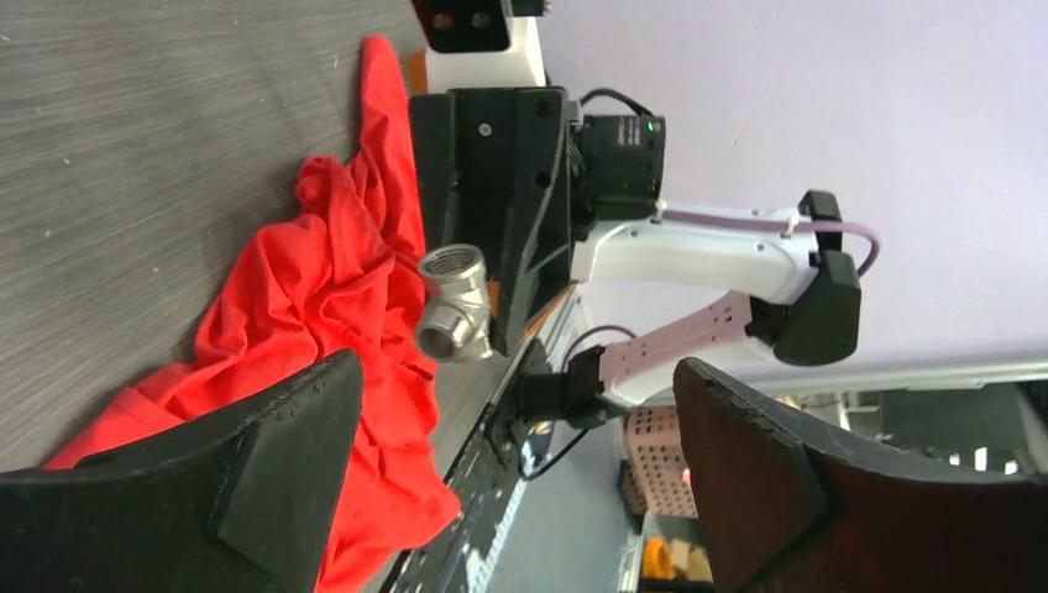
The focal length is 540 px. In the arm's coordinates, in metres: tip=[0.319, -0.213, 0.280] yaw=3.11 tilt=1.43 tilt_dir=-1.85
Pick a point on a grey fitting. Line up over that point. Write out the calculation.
Grey fitting: pixel (456, 314)
Where the gripper would land: (88, 436)
Gap right in the image ≈ 0.026 m
Gap up in the image ≈ 0.032 m
Image right, in the arm's axes = (cos(yaw), sin(yaw)) = (cos(3.11), sin(3.11)) = (-1.000, 0.032)
Image up, in the arm's axes = (-sin(yaw), cos(yaw)) = (-0.032, -1.000)
Move = gap right · image right + gap up · image up = 0.026 · (-1.000, 0.032) + 0.032 · (-0.032, -1.000) = (-0.027, -0.031) m
Target = tip + move = (0.319, -0.213) + (-0.027, -0.031) = (0.292, -0.244) m
Distance to move = √((-0.027)² + (-0.031)²) = 0.041 m
Lined up before moving (within 0.02 m)? 0.041 ≥ 0.02, so no
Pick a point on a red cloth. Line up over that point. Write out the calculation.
Red cloth: pixel (321, 295)
Where the gripper would land: (88, 436)
Gap right in the image ≈ 0.108 m
Gap up in the image ≈ 0.114 m
Image right, in the arm's axes = (cos(yaw), sin(yaw)) = (cos(3.11), sin(3.11)) = (-1.000, 0.032)
Image up, in the arm's axes = (-sin(yaw), cos(yaw)) = (-0.032, -1.000)
Move = gap right · image right + gap up · image up = 0.108 · (-1.000, 0.032) + 0.114 · (-0.032, -1.000) = (-0.112, -0.111) m
Target = tip + move = (0.319, -0.213) + (-0.112, -0.111) = (0.207, -0.324) m
Distance to move = √((-0.112)² + (-0.111)²) = 0.158 m
Lined up before moving (within 0.02 m)? 0.158 ≥ 0.02, so no
